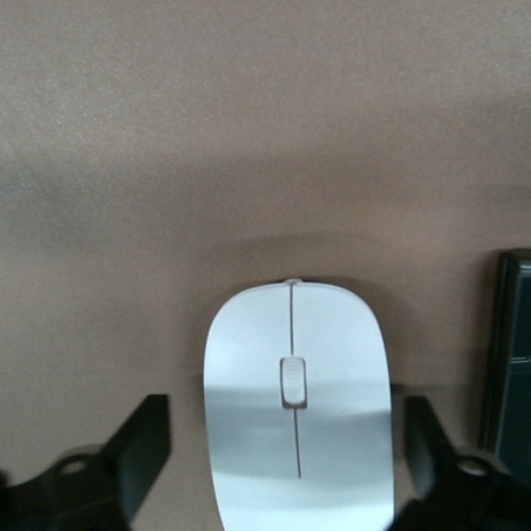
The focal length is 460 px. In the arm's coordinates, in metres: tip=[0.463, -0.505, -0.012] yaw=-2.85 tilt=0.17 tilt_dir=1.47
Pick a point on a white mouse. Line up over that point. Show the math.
White mouse: pixel (294, 421)
Going straight down, the gripper lands at: (287, 426)
Offset right in the image ≈ 0.007 m
Offset up in the image ≈ 0.019 m
Image right, in the arm's axes = (cos(yaw), sin(yaw)) = (cos(-2.85), sin(-2.85)) = (-0.958, -0.287)
Image up, in the arm's axes = (-sin(yaw), cos(yaw)) = (0.287, -0.958)
Move = offset right · image right + offset up · image up = 0.007 · (-0.958, -0.287) + 0.019 · (0.287, -0.958) = (-0.001, -0.020) m
New position = tip + move = (0.463, -0.505) + (-0.001, -0.020) = (0.462, -0.525) m
Distance to move = √((-0.001)² + (-0.020)²) = 0.02002 m
Already lined up (within 0.02 m)? 0.02002 ≥ 0.02, so no
